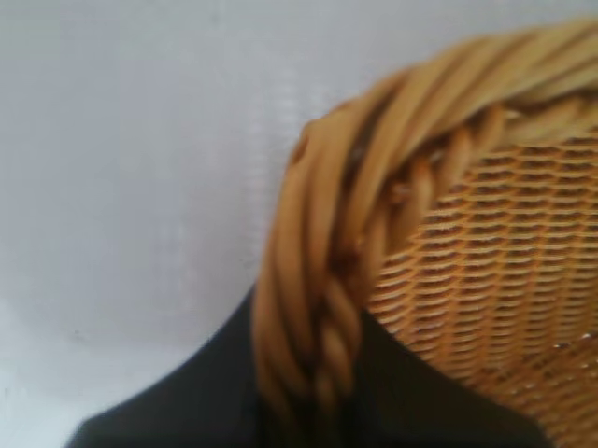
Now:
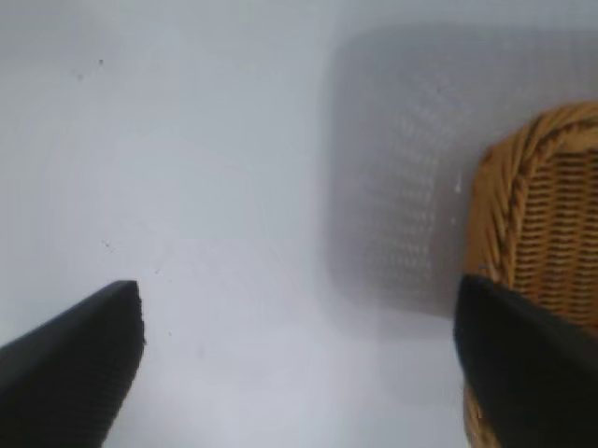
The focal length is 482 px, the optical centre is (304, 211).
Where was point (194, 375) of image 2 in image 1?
out of view
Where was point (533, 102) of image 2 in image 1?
[382, 53]
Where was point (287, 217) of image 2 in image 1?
out of view
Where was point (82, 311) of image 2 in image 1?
on the gripper
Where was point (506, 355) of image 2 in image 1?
on the gripper
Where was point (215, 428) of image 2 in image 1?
out of view
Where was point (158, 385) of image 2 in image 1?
out of view
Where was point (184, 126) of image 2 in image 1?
out of view
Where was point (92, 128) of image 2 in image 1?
out of view
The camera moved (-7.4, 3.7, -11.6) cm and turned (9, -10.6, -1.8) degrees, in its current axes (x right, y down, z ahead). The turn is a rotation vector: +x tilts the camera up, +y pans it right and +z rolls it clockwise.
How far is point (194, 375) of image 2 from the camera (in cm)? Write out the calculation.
Match in image 1: out of view, so can't triangulate
Estimated depth ≈ 31.6 cm
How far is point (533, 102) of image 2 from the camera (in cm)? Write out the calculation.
Match in image 1: (382, 53)
Lens distortion: small
Without the rotation = (382, 53) rotated by (-9, 10.6, 1.8) degrees = (477, 132)
Shift in x = 477 − 533 = -56 px
Pixels from centre = 477 − 304 = 173 px
Depth = (focal length × move right − pixels from centre × move ahead) / shift = (482 × (-7.4) − 173 × (-11.6)) / (-56) = (-3566.8 − (-2006.8)) / (-56) = -1560 / (-56) = 27.9 cm
